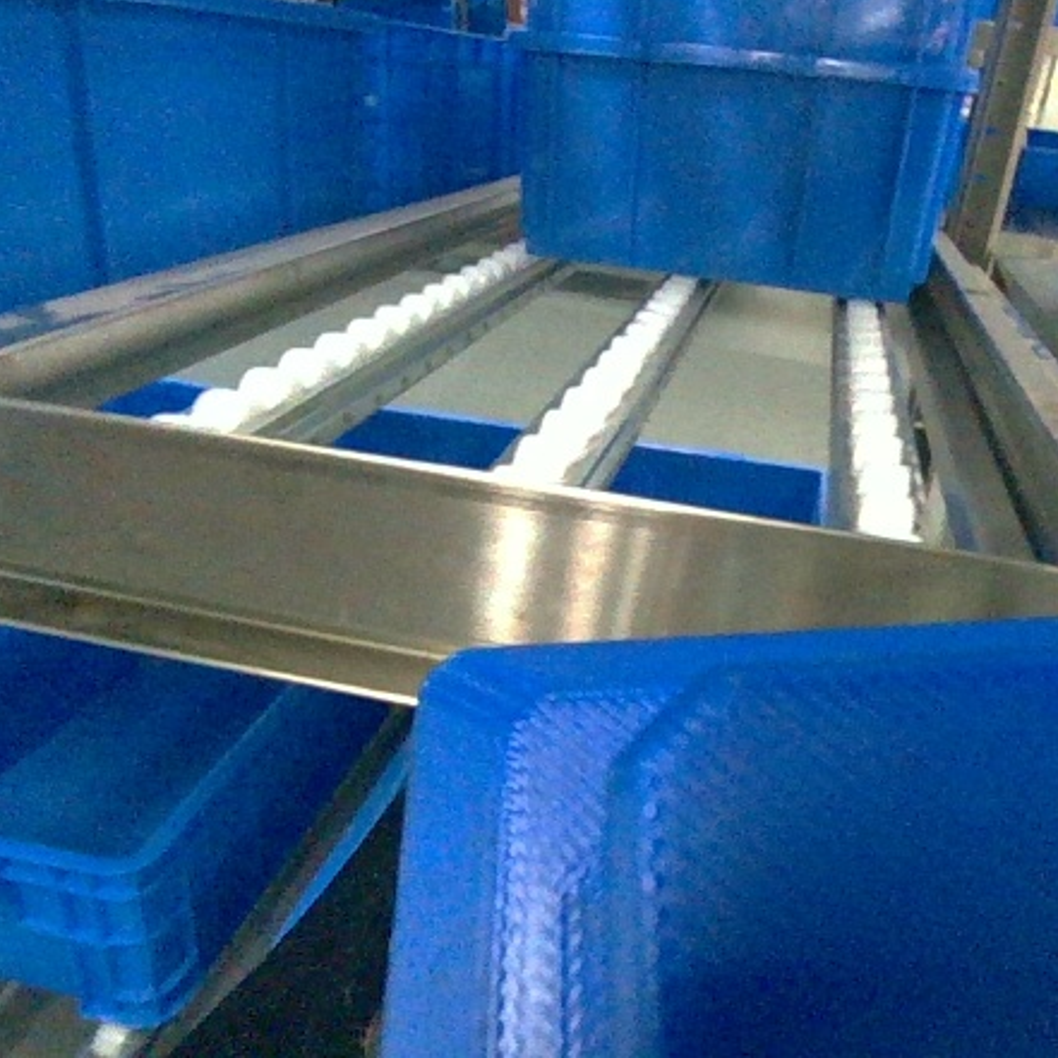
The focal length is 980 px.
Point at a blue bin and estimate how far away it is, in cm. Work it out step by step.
Location: (749, 80)
Edges: (529, 67), (964, 105)
Size in the image = √((964 − 529)² + (105 − 67)²) = 437 px
Actual size ≈ 32.4 cm
Depth = focal length × actual size / size in the image = 980 × 32.4 / 437 = 72.7 cm
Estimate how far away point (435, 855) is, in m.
0.07
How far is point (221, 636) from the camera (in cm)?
37.6
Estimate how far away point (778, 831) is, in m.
0.07
